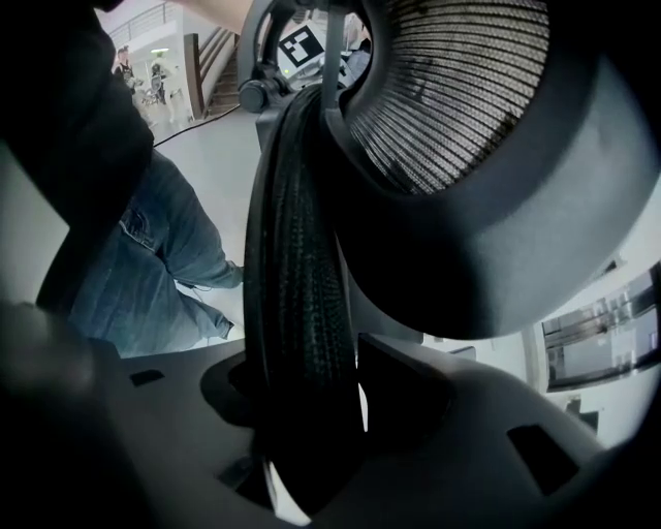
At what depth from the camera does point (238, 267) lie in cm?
95.9
